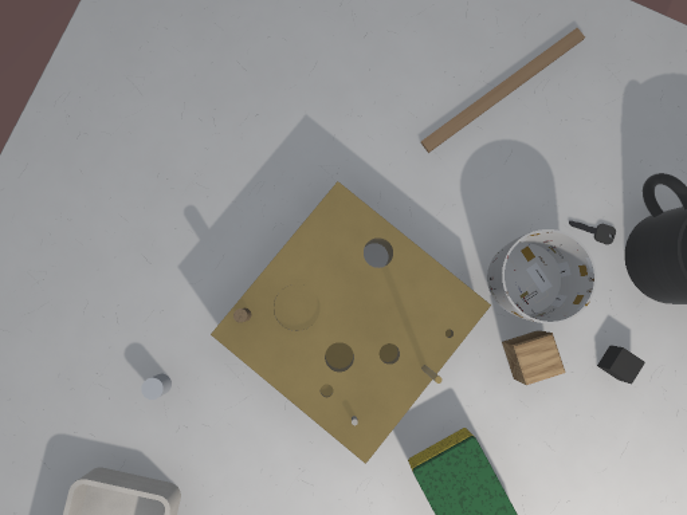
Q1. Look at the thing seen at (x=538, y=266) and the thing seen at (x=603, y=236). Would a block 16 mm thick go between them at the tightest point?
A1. yes

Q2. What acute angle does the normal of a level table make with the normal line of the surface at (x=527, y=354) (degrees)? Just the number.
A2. 0

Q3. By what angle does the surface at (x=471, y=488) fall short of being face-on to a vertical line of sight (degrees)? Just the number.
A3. 0

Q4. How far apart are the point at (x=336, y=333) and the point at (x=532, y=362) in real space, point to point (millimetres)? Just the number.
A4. 175

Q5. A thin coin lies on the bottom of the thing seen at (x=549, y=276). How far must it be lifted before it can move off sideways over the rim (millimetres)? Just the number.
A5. 58

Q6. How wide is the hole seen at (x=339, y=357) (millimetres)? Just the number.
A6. 25

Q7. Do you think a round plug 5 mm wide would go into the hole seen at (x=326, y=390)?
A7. yes

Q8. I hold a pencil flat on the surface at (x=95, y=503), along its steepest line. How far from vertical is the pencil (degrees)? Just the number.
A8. 90

